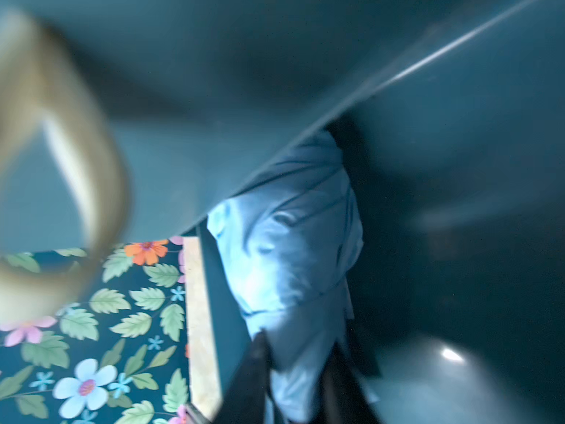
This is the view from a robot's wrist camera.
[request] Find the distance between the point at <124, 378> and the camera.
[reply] About 53.0 cm from the camera.
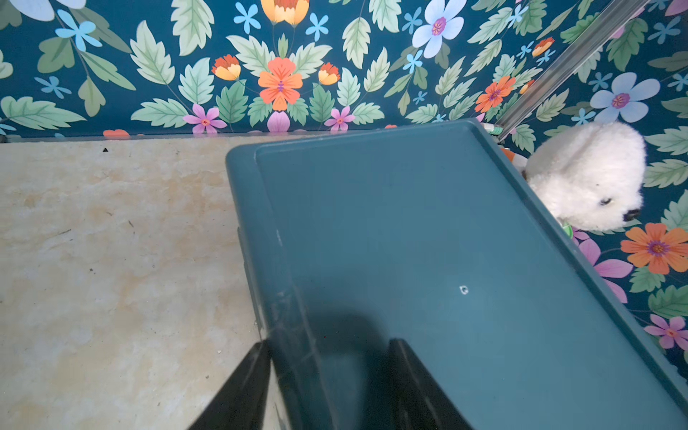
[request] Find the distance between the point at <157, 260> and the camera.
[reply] About 28.3 cm from the camera.
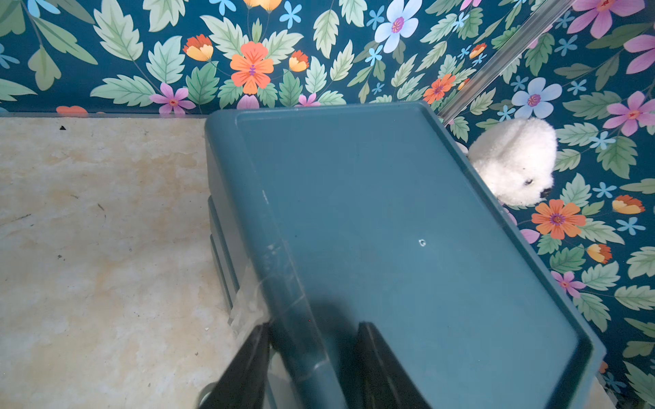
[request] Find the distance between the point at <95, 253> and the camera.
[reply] About 24.6 cm from the camera.
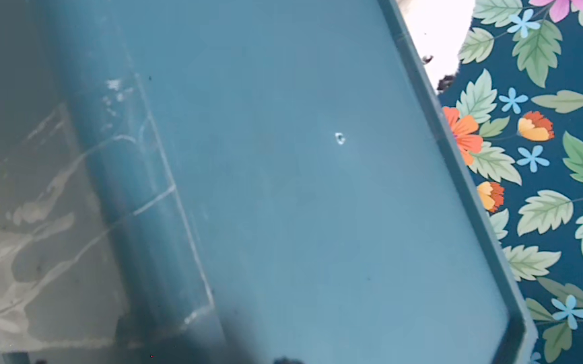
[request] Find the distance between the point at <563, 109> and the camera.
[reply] About 69.4 cm from the camera.
